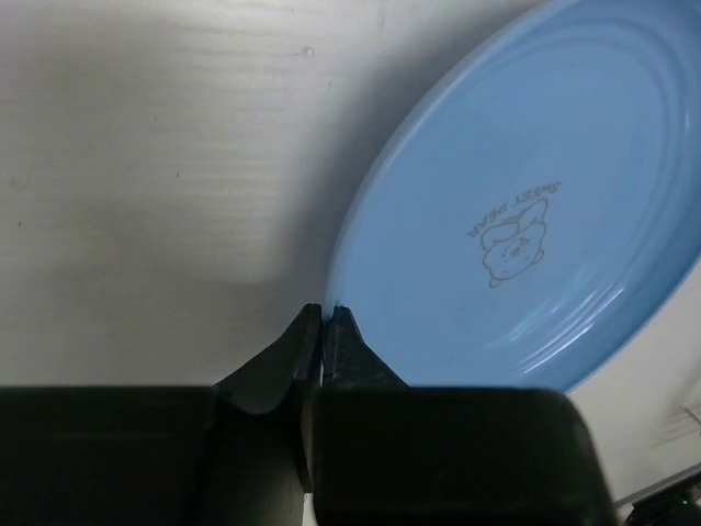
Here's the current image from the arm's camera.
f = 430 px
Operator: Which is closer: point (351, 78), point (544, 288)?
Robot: Point (351, 78).
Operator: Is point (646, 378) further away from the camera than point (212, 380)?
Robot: Yes.
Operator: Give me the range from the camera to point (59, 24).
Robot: Roughly 9.4 centimeters.
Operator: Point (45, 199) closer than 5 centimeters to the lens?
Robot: No.
